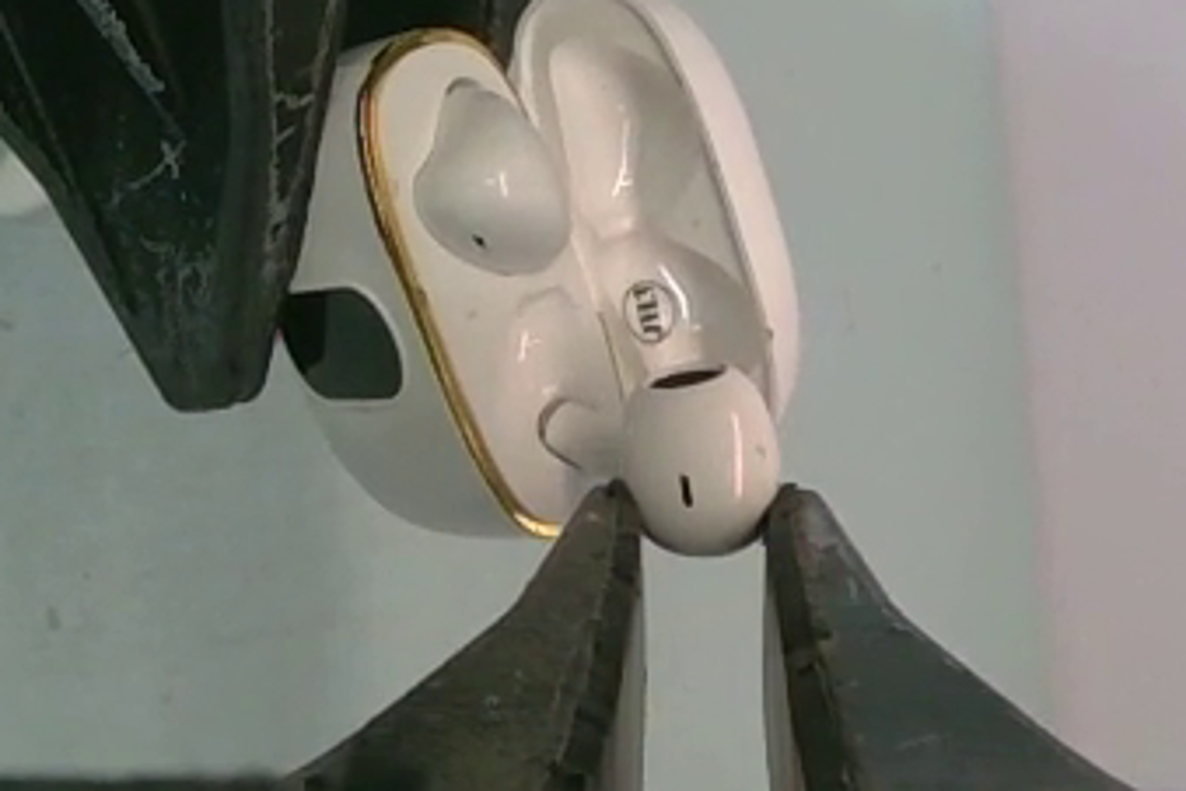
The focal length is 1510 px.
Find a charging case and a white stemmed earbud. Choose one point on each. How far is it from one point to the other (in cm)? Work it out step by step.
Charging case: at (442, 348), depth ~ 14.4 cm
White stemmed earbud: at (701, 435), depth ~ 13.8 cm
Difference in the image plane ~ 2.6 cm
Depth difference = 14.4 - 13.8 = 0.6 cm
Total distance = sqrt(difference in the image plane**2 + depth difference**2) = sqrt(2.6**2 + 0.6**2) = 2.7 cm
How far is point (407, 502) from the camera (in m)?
0.158
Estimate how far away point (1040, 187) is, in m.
0.762
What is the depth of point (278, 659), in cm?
35.3
